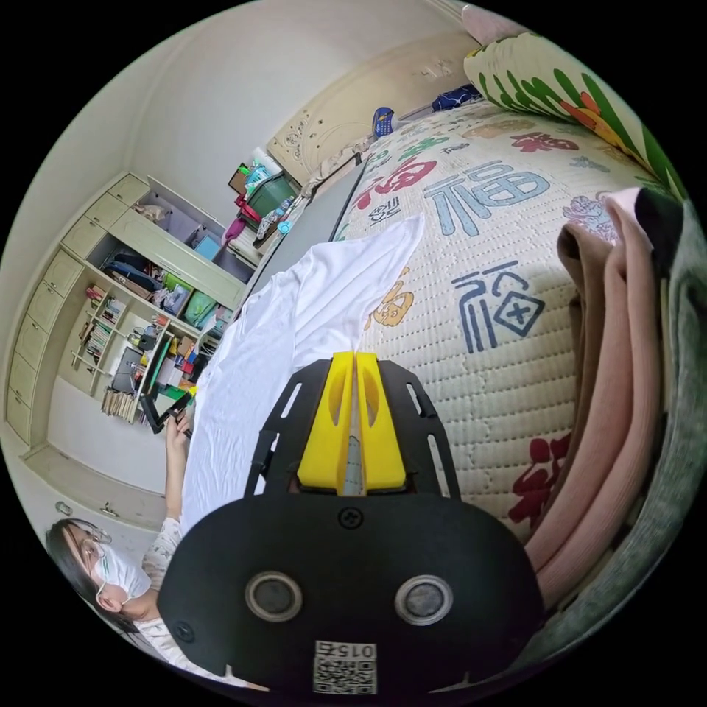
How far are the point at (337,343) and the point at (180,344) from each other? (Unit: cm) Tell me briefly.
Straight line: 269.8 cm.
How far are the point at (370,179) and the point at (322,238) from each other? (Unit: cm) Tell me briefly.
Straight line: 27.3 cm.
How far are the point at (358,248) and the point at (230,377) from each other? (Unit: cm) Tell me briefly.
Straight line: 36.1 cm.
Would the point at (230,377) be more than 51 cm from the camera in this shot? Write 1 for yes and 0 for no.
0
Am I right that the point at (358,248) is closer to the camera than the point at (197,319), or not? Write 1 for yes and 0 for no.
1
The point at (180,344) is how far from the camera? (Unit: cm) Tell me briefly.
About 195.0 cm from the camera.
Is the point at (370,179) or is the point at (337,343) the farther one from the camera? Tell me briefly.
The point at (370,179) is the more distant one.
The point at (322,238) is how far from the camera? (Unit: cm) Tell me briefly.
Around 42.2 cm.
